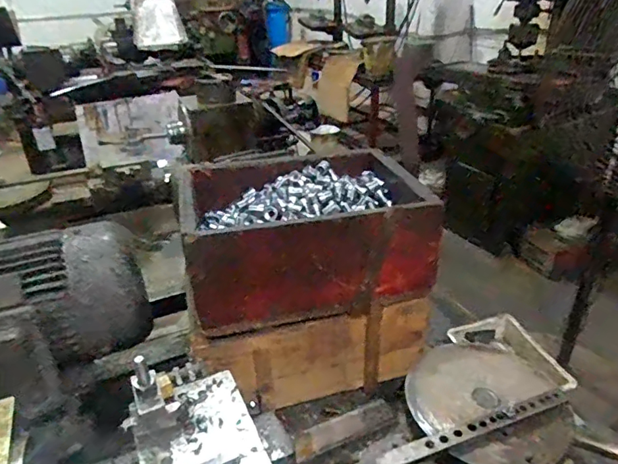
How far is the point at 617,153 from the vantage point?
188.9cm

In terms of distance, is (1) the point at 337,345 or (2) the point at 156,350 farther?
(2) the point at 156,350

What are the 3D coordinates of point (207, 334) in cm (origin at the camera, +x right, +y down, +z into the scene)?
(-13.6, 13.7, 64.5)

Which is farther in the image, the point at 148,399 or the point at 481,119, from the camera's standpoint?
the point at 481,119

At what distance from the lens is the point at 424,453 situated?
0.505 meters

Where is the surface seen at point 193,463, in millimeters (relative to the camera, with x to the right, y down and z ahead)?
(-109, 216, 451)

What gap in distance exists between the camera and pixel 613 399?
5.327 feet

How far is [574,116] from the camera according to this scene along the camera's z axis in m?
2.166

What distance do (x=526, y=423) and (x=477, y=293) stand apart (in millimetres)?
1863

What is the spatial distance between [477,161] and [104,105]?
213.1 centimetres

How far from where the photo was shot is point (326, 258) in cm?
64.9

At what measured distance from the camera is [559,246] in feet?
7.742

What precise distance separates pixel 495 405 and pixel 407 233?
0.237 metres

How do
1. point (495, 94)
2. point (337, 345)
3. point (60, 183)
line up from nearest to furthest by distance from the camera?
point (337, 345) → point (60, 183) → point (495, 94)

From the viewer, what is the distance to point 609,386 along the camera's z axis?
1660mm

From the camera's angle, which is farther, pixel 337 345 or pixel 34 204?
pixel 34 204

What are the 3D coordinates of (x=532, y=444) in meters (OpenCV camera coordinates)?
(0.243, 0.232, 0.525)

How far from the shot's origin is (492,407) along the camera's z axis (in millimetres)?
561

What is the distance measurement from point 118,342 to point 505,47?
2.502 m

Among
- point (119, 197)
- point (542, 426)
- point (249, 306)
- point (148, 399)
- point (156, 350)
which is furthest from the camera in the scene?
point (119, 197)

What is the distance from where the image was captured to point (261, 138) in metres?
1.373

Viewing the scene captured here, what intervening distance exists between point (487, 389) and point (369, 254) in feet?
0.731

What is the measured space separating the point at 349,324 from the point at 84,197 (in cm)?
85.7
